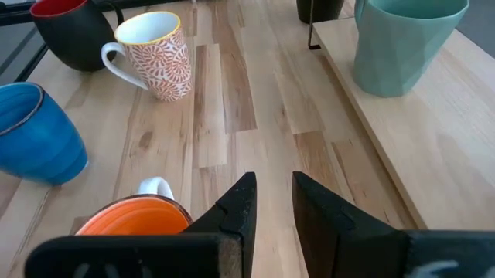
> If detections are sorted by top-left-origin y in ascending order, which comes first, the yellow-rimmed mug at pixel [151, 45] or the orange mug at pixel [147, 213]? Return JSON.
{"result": "the yellow-rimmed mug"}
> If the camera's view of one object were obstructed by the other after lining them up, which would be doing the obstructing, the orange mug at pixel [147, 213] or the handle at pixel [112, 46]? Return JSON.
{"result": "the orange mug"}
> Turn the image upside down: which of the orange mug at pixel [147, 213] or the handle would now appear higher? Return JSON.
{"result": "the orange mug"}
